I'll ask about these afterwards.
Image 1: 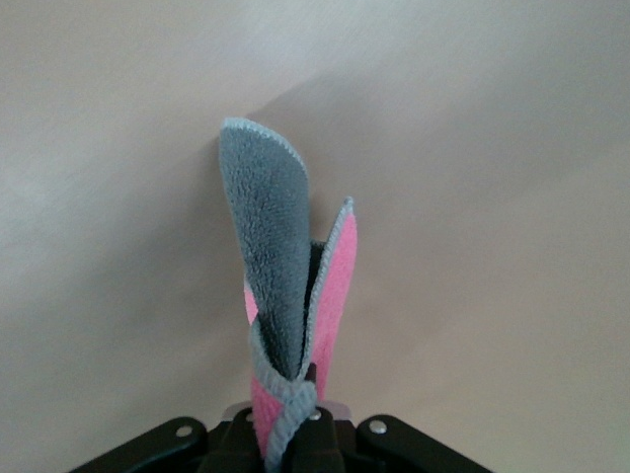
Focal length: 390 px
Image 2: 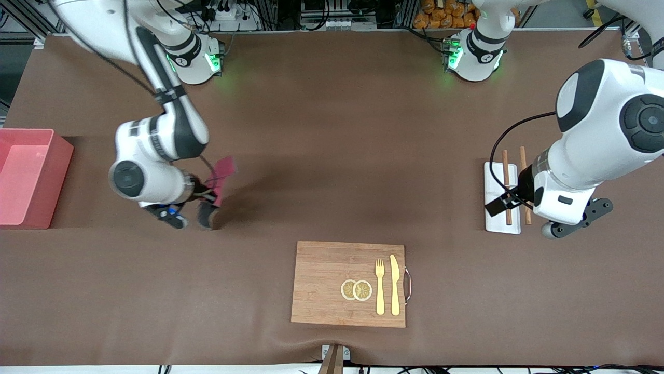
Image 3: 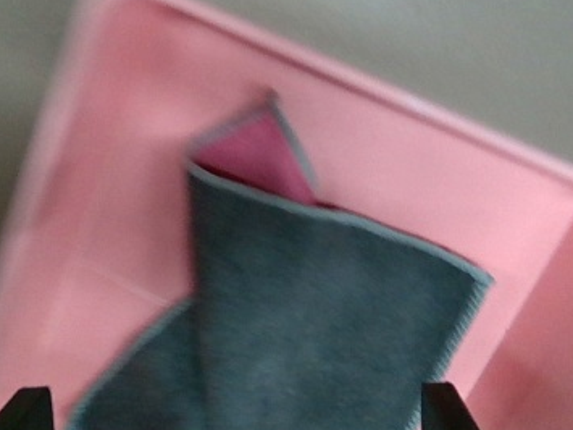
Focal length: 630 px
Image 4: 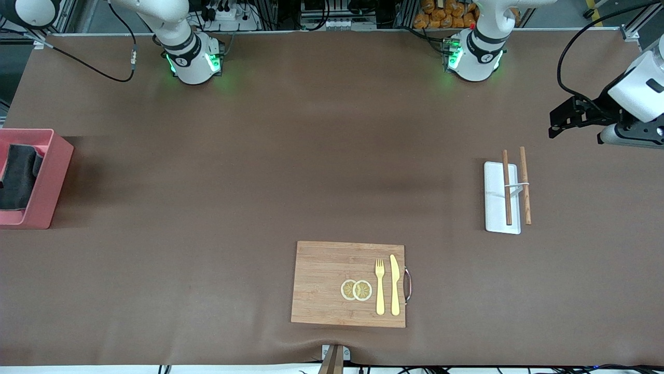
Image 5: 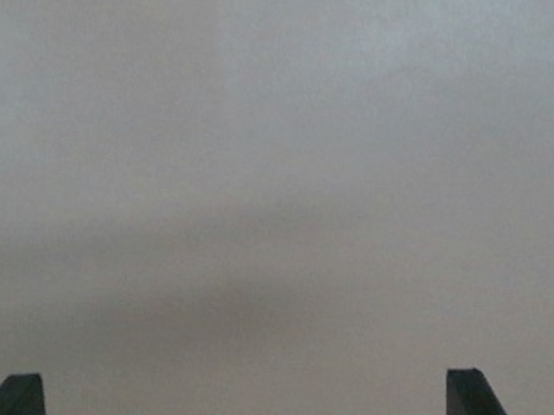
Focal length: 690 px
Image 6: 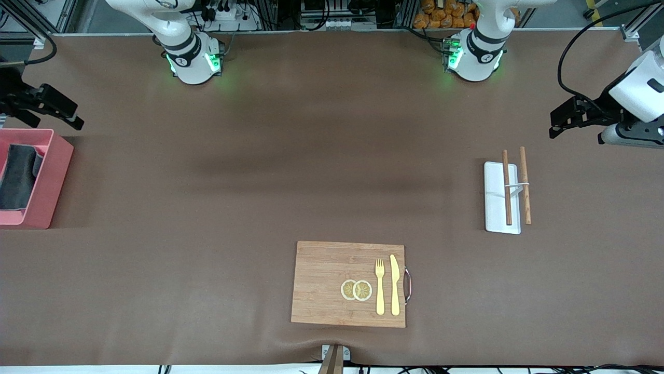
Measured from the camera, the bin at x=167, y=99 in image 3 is 278 millimeters away.
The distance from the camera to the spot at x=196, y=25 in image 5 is 627 millimeters.
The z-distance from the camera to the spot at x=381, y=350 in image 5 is 657 millimeters.
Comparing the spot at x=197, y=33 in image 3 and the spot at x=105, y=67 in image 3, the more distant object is the spot at x=197, y=33 in image 3.
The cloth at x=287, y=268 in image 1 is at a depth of 145 millimeters.
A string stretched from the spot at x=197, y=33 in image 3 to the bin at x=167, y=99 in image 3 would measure 33 millimeters.
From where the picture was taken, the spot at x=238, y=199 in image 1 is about 163 millimeters away.
